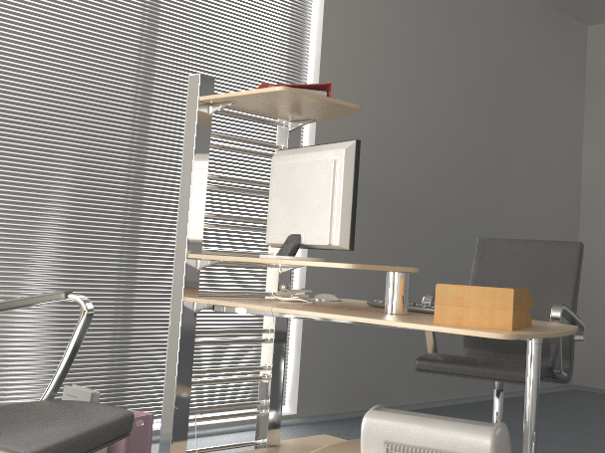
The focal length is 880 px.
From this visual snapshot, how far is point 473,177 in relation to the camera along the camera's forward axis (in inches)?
238

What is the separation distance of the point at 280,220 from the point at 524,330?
1.08 metres

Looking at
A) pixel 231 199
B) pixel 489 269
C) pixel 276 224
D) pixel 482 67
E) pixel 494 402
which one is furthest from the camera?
pixel 482 67

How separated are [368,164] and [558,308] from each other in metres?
2.13

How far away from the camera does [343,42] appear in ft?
16.8

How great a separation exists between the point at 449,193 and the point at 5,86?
3064 millimetres

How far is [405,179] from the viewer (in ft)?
18.1

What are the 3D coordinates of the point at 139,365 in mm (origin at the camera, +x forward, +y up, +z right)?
(4273, -658, -770)

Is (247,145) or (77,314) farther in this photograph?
(247,145)

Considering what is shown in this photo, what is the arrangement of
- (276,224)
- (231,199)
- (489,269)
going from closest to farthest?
(276,224)
(489,269)
(231,199)

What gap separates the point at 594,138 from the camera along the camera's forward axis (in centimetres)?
707

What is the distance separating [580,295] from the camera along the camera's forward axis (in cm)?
707

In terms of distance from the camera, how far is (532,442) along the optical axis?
2.62 metres

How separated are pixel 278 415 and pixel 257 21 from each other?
2177 millimetres

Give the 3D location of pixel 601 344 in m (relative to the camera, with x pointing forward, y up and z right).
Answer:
(6.91, -0.94, 2.37)

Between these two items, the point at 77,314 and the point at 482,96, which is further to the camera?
the point at 482,96

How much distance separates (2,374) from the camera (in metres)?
3.80

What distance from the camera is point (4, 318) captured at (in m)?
3.80

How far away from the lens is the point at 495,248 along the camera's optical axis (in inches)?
156

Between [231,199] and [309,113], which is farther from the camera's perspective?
[231,199]

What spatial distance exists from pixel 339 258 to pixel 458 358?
5.72ft

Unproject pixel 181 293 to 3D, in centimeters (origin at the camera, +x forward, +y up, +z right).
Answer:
(330, -24, -44)

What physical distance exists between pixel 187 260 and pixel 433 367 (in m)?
1.04
